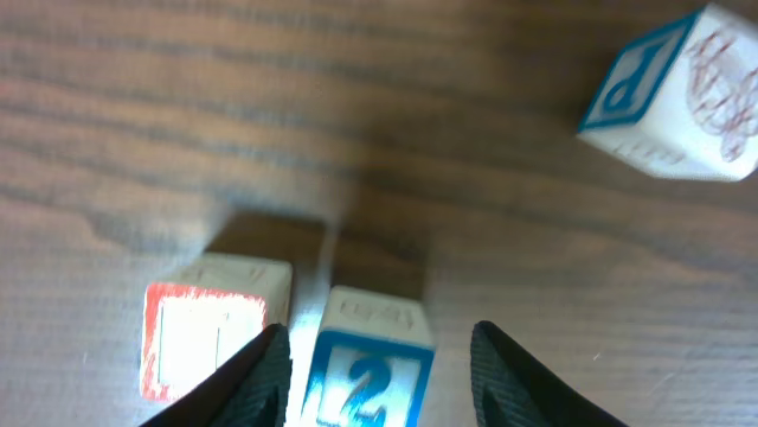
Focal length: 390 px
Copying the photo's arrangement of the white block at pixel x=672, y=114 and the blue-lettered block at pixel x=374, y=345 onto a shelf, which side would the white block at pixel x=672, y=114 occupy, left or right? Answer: Right.
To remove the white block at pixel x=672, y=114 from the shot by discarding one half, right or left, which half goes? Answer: Right.
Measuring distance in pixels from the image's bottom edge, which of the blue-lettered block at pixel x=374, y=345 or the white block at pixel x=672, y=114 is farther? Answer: The white block.
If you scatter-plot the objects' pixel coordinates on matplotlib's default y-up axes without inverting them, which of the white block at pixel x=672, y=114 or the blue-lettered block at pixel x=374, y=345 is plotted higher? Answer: The blue-lettered block.
